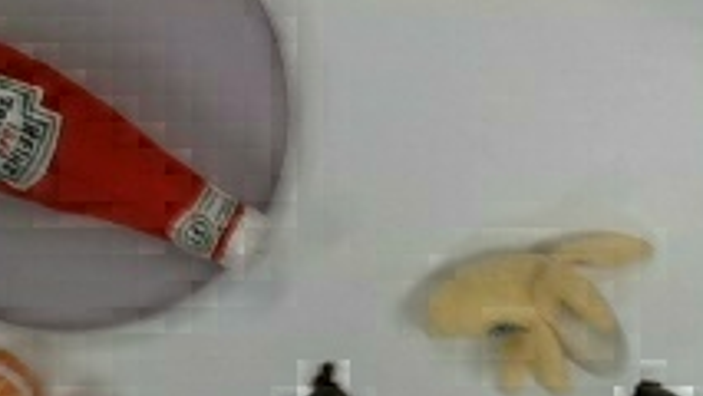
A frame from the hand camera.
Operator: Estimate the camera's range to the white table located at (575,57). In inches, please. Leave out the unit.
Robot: 24.1
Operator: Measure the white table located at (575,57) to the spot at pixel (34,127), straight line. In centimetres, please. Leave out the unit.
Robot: 31.2
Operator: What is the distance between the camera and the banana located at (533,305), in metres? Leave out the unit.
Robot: 0.586
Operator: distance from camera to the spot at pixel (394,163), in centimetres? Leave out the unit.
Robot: 59.6
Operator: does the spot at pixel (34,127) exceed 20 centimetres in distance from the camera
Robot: yes
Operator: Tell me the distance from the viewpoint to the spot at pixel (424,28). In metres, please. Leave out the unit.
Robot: 0.606
